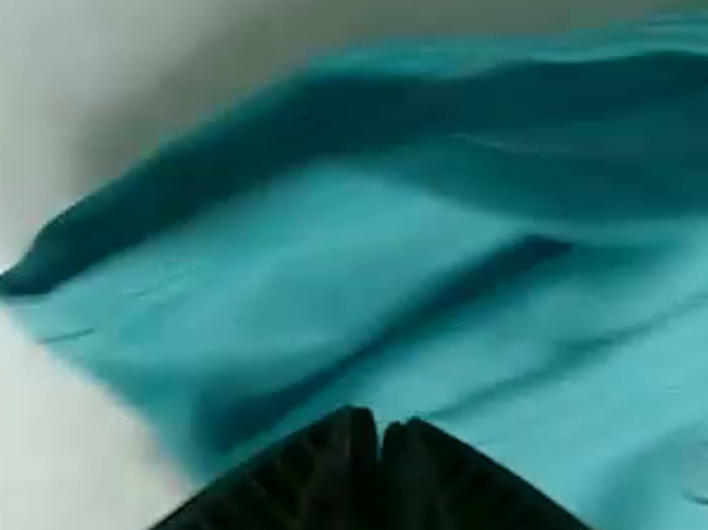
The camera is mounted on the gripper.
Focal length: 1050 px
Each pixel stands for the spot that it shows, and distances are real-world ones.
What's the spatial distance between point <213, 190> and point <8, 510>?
About 82 millimetres apart.
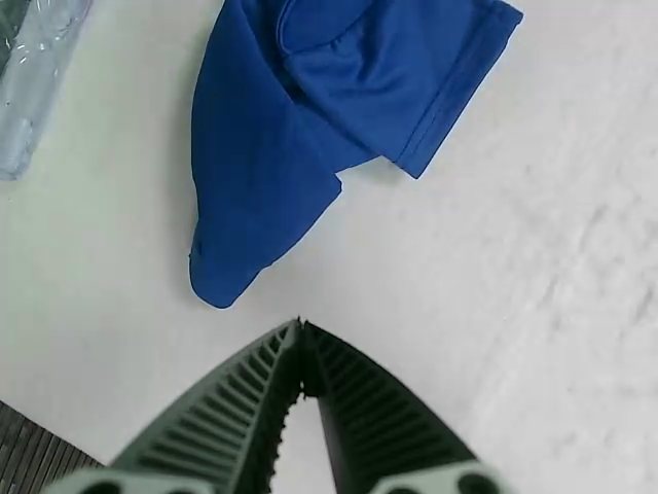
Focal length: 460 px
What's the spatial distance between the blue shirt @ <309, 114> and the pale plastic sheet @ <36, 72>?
About 206 millimetres apart.
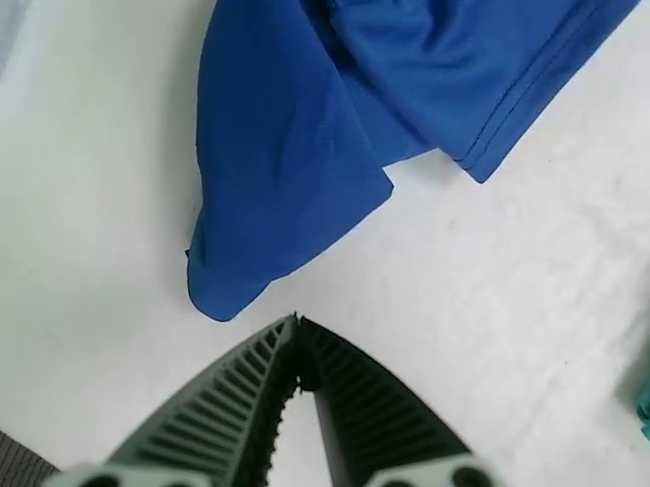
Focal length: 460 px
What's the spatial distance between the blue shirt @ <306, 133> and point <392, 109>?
About 38 millimetres apart.
